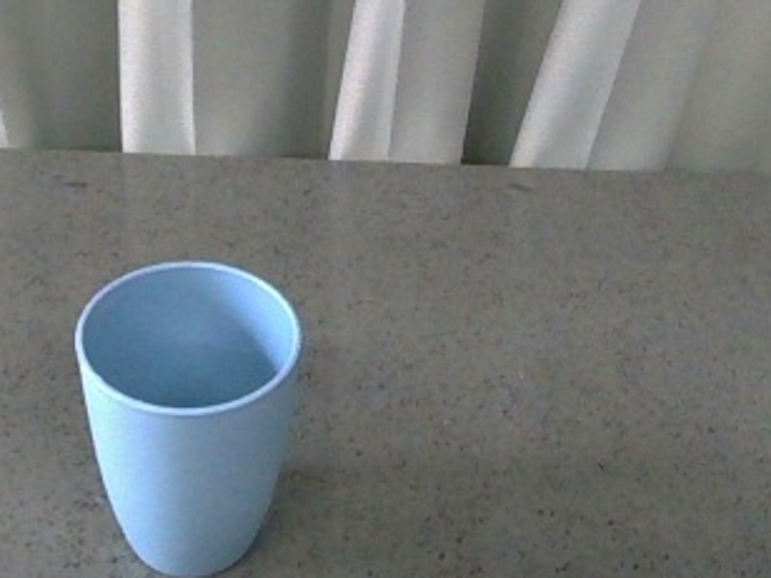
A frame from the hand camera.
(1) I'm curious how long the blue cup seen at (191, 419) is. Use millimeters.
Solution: Approx. 118 mm
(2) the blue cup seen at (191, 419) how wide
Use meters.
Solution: Approx. 0.071 m
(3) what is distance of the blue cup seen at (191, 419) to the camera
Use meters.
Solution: Approx. 0.314 m
